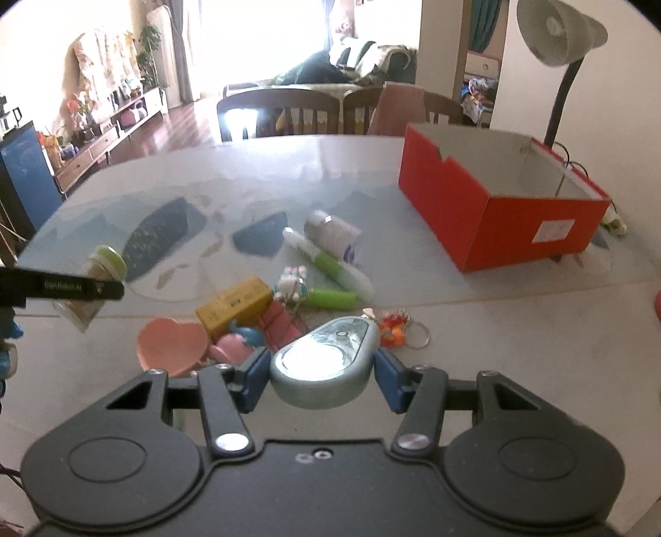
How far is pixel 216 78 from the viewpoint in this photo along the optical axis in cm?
358.1

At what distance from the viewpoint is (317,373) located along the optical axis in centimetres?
11.2

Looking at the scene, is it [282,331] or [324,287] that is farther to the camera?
[324,287]

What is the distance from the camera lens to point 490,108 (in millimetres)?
2458

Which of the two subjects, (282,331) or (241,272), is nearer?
(282,331)

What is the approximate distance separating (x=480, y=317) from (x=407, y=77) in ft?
6.402

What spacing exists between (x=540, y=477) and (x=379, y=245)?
0.335 m

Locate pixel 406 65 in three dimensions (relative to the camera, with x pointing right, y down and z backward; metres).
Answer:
(0.532, -1.389, -1.578)

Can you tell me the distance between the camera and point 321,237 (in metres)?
0.321

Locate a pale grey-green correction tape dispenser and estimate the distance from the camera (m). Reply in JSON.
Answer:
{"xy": [326, 366], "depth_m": 0.116}

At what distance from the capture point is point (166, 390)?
0.075 metres

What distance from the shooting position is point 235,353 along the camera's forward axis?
0.765ft

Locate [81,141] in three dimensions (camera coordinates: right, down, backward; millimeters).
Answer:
(-2274, -1314, -2002)

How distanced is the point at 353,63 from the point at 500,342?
3016 millimetres

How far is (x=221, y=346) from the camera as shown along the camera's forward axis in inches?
9.29

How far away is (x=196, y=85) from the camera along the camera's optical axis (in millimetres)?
3590

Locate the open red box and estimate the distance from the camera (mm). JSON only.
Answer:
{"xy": [496, 207], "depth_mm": 254}

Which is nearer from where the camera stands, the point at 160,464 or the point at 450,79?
the point at 160,464

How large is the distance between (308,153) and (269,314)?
391 millimetres
